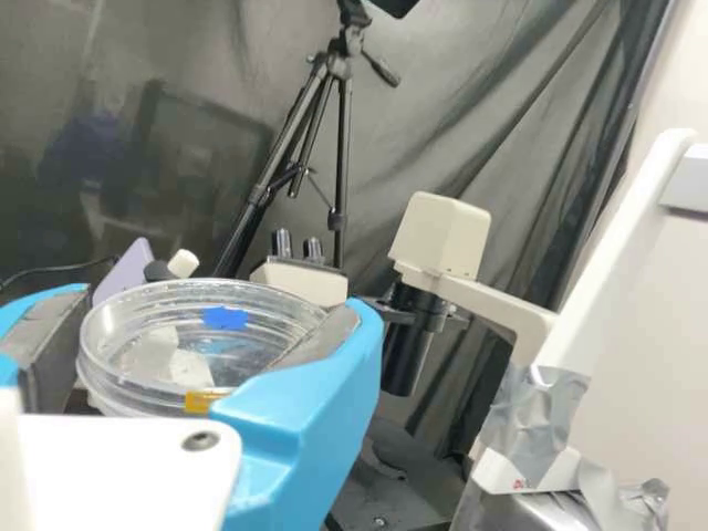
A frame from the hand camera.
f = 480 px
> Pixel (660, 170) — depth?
Looks like 333 millimetres.
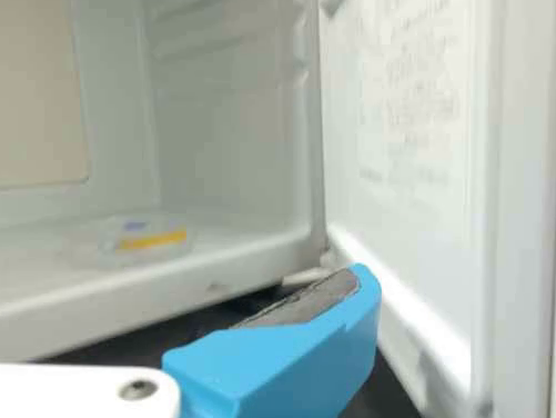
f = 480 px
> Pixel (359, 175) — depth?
Looks like 301 millimetres.
